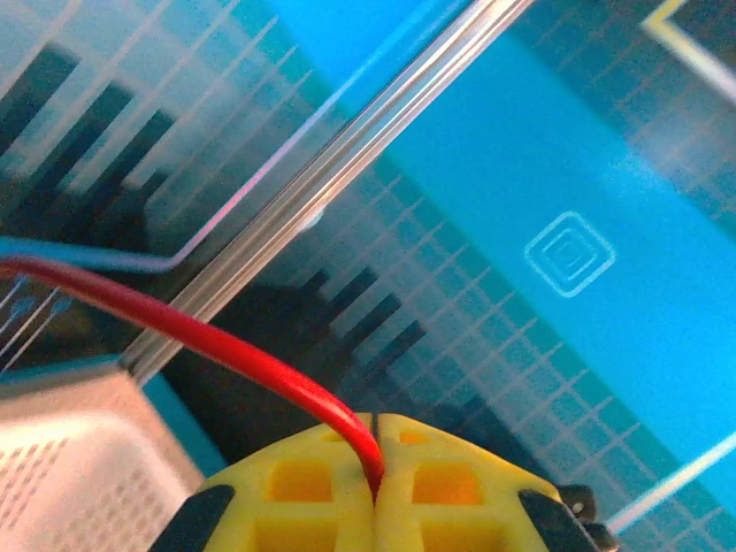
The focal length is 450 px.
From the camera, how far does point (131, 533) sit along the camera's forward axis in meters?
0.322

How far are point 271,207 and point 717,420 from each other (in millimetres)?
526

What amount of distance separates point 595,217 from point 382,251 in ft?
0.777

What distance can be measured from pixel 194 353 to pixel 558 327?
450 millimetres

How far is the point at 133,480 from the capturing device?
331 millimetres

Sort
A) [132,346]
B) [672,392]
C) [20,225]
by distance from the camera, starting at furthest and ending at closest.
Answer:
[132,346] > [672,392] > [20,225]

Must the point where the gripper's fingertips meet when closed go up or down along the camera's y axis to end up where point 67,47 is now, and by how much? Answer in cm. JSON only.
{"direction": "up", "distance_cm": 15.8}

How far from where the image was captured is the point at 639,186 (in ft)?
1.543

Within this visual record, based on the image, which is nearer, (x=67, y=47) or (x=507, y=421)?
(x=67, y=47)

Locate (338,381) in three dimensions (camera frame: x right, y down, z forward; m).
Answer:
(-0.035, 0.128, 0.543)

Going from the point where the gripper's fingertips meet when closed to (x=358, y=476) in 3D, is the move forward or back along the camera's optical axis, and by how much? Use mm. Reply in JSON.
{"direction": "back", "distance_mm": 27}

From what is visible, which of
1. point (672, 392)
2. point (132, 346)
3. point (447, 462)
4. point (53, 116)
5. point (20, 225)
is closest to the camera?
point (447, 462)

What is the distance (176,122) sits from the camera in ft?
1.103

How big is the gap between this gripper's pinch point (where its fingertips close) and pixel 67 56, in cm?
27.3

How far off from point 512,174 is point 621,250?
141mm

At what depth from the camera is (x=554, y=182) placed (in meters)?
0.491

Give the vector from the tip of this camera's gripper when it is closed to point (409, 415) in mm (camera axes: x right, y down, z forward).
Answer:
(48, 130, 430)

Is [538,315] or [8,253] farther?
[538,315]

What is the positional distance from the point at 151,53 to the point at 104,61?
0.029 m

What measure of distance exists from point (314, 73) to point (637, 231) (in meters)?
0.367

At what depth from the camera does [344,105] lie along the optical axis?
0.478 metres

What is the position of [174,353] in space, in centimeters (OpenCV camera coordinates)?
(-25.5, 10.3, 58.7)

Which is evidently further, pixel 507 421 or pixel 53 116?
pixel 507 421

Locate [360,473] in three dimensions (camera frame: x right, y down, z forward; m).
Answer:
(-0.001, 0.030, 0.067)

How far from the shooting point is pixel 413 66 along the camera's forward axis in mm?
494

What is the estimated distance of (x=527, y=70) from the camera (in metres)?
0.499

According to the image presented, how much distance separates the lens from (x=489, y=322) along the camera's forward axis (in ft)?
1.658
